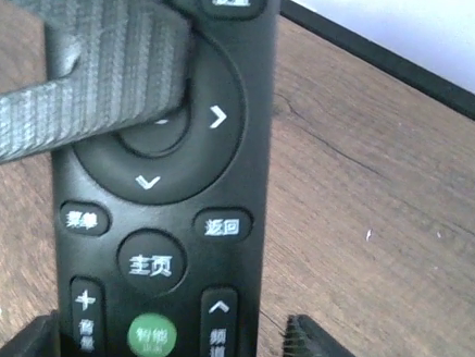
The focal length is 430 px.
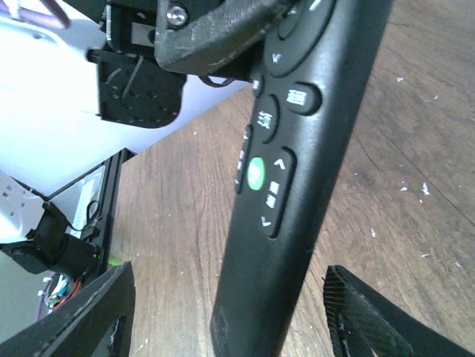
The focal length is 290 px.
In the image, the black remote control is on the right.
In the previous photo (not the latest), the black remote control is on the left.
